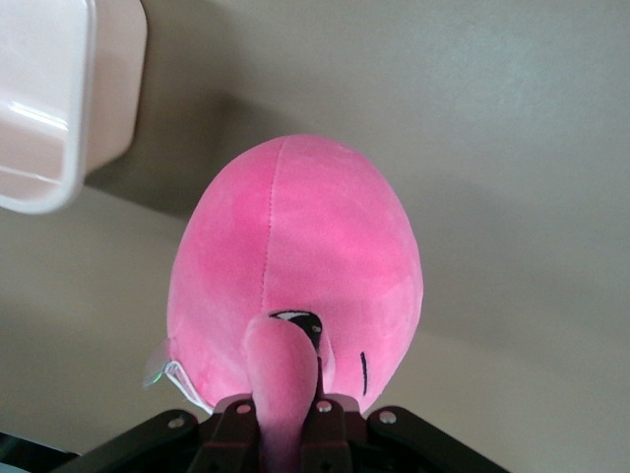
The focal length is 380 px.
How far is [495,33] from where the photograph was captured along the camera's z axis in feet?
1.225

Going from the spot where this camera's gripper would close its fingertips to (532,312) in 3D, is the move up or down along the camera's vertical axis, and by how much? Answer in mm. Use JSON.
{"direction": "down", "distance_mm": 38}

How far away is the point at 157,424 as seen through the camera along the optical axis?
0.107 m

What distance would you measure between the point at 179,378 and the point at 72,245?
45.2 centimetres

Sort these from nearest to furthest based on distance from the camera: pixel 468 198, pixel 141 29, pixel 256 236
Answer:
pixel 256 236, pixel 141 29, pixel 468 198

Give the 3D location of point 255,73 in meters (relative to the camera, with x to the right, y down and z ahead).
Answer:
(-0.067, -0.179, 0.412)

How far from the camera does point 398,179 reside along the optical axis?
44.4 centimetres

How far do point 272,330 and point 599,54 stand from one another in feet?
1.425

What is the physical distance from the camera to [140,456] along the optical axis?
0.095m

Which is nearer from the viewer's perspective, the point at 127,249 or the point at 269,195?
the point at 269,195

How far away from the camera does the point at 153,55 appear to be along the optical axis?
415 millimetres

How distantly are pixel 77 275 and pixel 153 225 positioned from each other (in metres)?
0.157

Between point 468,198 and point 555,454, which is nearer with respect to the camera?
point 468,198

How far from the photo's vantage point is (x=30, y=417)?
2.276 feet

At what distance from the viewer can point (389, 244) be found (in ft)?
0.617

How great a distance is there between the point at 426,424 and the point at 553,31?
1.365ft

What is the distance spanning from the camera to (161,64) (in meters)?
0.418

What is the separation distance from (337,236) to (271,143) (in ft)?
0.251

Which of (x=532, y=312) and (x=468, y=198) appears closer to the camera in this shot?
(x=468, y=198)

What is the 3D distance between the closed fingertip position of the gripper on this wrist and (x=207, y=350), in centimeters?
3.9

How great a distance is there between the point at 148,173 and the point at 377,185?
0.362 metres

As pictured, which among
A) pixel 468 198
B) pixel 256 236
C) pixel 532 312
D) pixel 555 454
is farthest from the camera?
pixel 555 454

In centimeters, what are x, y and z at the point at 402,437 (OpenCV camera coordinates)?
(2.3, 5.3, 10.0)

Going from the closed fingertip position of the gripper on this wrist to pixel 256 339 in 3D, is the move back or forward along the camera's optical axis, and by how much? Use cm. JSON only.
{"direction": "back", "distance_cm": 3.4}

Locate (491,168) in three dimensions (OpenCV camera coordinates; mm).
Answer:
(196, -79, 427)

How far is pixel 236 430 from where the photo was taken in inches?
4.15

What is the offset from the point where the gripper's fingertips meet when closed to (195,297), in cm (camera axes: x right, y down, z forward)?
(-4.8, -3.1, 1.8)
